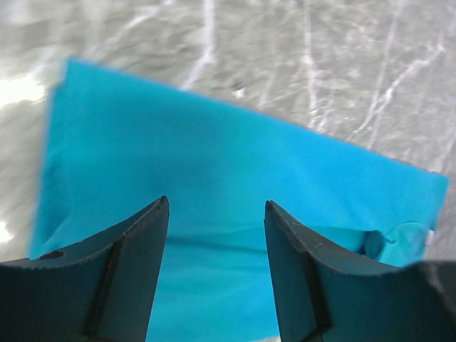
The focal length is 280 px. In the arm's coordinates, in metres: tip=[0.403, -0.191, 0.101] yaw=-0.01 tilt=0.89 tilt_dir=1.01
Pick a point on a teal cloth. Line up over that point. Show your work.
Teal cloth: at (132, 140)
Where the gripper would land: (162, 180)
Gap right in the image ≈ -0.022 m
Gap up in the image ≈ 0.032 m
Image right, in the arm's axes = (cos(yaw), sin(yaw)) = (cos(-0.01), sin(-0.01)) = (1.000, -0.010)
Image up, in the arm's axes = (-sin(yaw), cos(yaw)) = (0.010, 1.000)
Move = gap right × image right + gap up × image up = -0.022 × (1.000, -0.010) + 0.032 × (0.010, 1.000) = (-0.022, 0.032) m
Goal = tip + move = (0.403, -0.191) + (-0.022, 0.032) = (0.381, -0.159) m
Length of the move = √((-0.022)² + 0.032²) = 0.039 m
Lined up before the move (within 0.02 m)? 0.039 ≥ 0.02, so no
